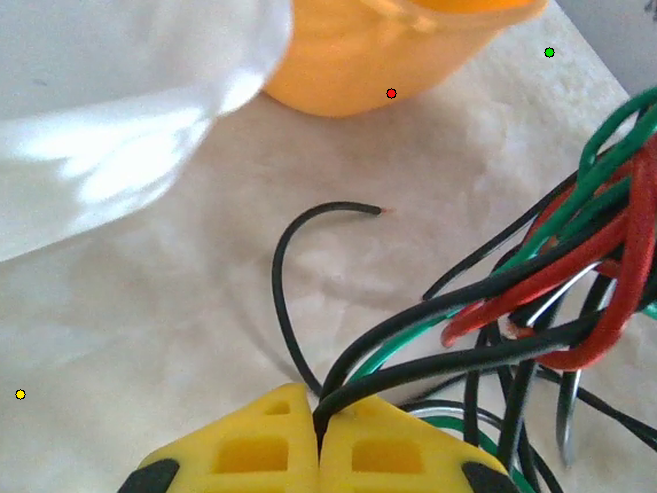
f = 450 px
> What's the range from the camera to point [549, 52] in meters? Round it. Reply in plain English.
0.37 meters, roughly.
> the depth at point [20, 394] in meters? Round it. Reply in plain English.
Depth: 0.10 meters.
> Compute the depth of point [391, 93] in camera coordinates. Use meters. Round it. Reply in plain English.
It's 0.19 meters away.
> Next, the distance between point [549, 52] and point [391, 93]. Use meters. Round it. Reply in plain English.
I'd say 0.26 meters.
